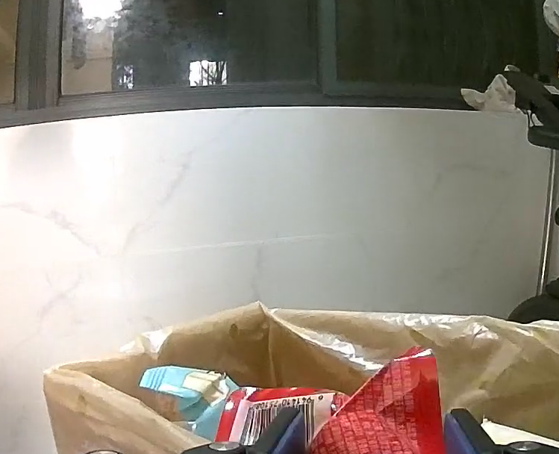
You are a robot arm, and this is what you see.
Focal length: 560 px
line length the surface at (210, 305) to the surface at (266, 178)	0.3 m
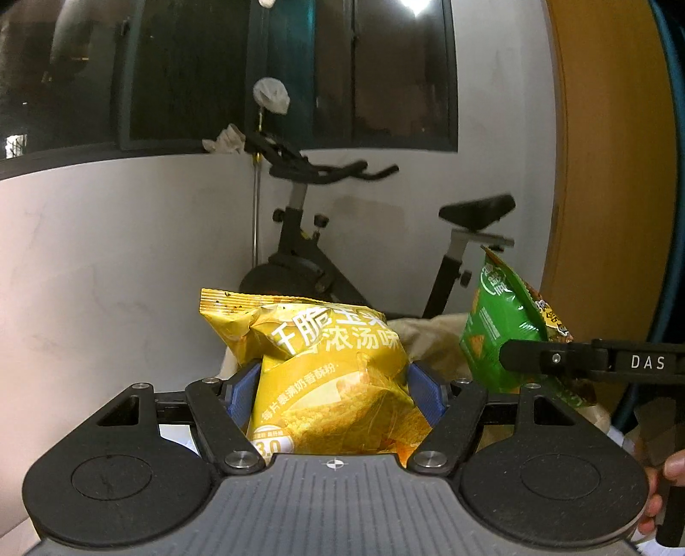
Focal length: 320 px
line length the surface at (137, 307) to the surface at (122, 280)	0.1 m
